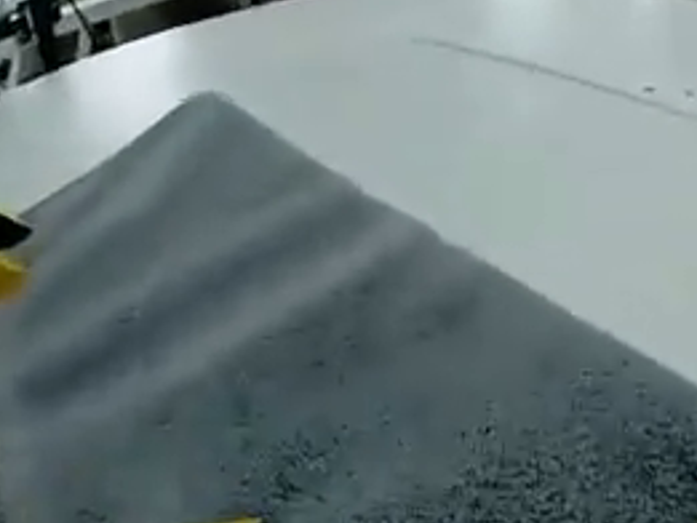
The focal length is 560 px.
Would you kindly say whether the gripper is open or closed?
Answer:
I'm afraid it's not clear from this view.
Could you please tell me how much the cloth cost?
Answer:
Sorry, the photo can't show that.
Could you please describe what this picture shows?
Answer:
A grey cloth with dark speckles and a few soft creases lies on a smooth white surface, with bits of yellow and black at the edges of the view.
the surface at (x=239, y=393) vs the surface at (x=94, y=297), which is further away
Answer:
the surface at (x=94, y=297)
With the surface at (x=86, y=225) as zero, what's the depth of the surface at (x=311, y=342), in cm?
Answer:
-8.9 cm
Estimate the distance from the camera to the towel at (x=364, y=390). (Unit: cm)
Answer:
14.2 cm
